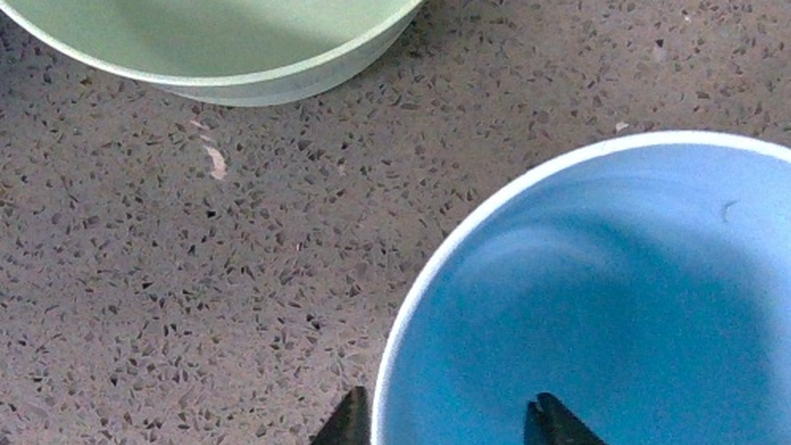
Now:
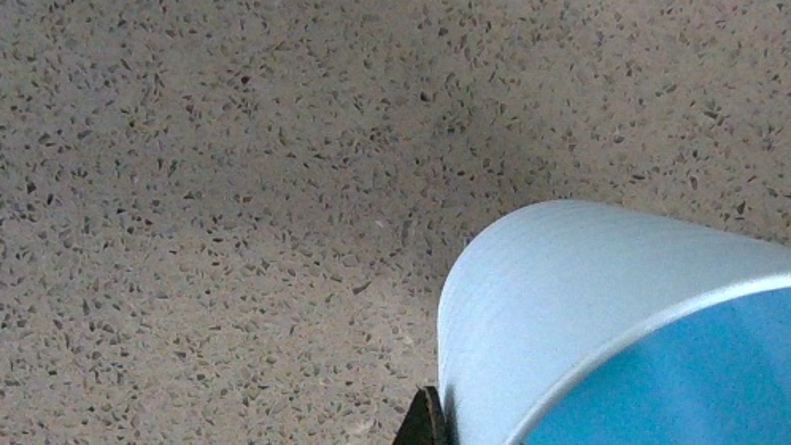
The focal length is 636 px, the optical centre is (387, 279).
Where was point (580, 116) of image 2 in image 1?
out of view
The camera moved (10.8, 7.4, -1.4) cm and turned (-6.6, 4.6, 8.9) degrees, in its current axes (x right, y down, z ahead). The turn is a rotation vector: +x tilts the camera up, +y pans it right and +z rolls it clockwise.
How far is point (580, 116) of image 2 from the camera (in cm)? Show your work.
Same point in image 1: out of view, so can't triangulate
Depth: about 20.1 cm
